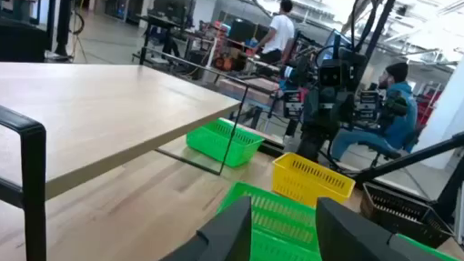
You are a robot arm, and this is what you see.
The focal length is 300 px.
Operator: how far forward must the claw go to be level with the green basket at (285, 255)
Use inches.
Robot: About 7.3 in, forward only.
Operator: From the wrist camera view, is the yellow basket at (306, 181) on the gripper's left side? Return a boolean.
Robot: False
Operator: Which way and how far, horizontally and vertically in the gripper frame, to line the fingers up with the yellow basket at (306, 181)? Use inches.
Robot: You'd move 2.7 in right and 6.6 in down.
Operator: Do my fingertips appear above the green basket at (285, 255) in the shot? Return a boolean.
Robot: True.
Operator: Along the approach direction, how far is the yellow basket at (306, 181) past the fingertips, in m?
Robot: The yellow basket at (306, 181) is 0.401 m ahead.
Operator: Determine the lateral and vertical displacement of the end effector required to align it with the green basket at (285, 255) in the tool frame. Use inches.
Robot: It's 0.6 in right and 6.5 in down.
